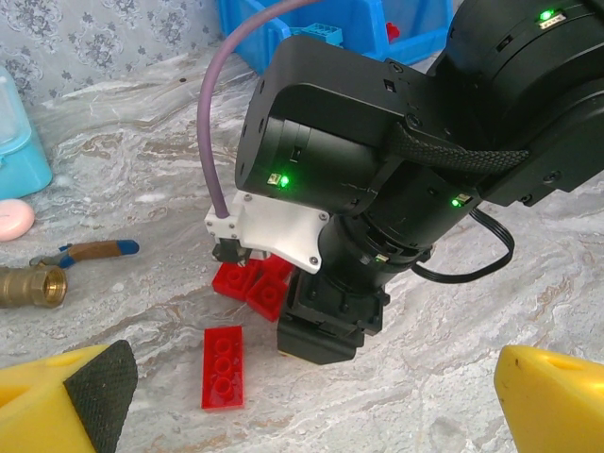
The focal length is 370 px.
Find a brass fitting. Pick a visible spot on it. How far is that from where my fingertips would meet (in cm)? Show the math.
Where the fingertips would meet: pixel (311, 366), depth ≈ 9.3 cm
Brass fitting: pixel (41, 287), depth ≈ 32.0 cm
Forward = object depth − fingertip depth = 32.0 − 9.3 = 22.7 cm
Right of the fingertips ≈ -23.4 cm
Down from the fingertips ≈ 1.8 cm
Straight-line distance = √(forward² + right² + down²) = √(22.7² + (-23.4)² + 1.8²) = 32.7 cm
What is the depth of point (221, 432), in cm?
29.2
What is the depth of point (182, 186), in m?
0.439
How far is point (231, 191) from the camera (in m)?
0.438
